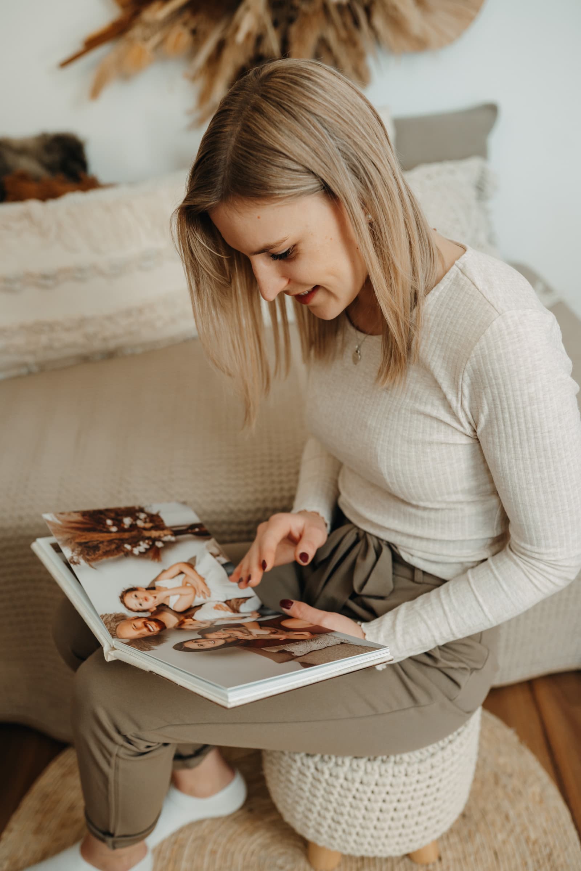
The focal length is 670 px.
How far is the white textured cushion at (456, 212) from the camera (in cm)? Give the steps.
Edges: (478, 157), (478, 251)
Real size ≈ 21.0 cm
Size in pixels = 251 - 157 = 94 px
Depth = focal length * real size / size in pixels = 670 * 21.0 / 94 = 149.7 cm
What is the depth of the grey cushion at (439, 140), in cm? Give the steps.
Edges: (394, 144), (492, 128)
Real size ≈ 23.3 cm
Size in pixels = sqrt((492 - 394)^2 + (144 - 128)^2) = 99 px
Depth = focal length * real size / size in pixels = 670 * 23.3 / 99 = 157.7 cm
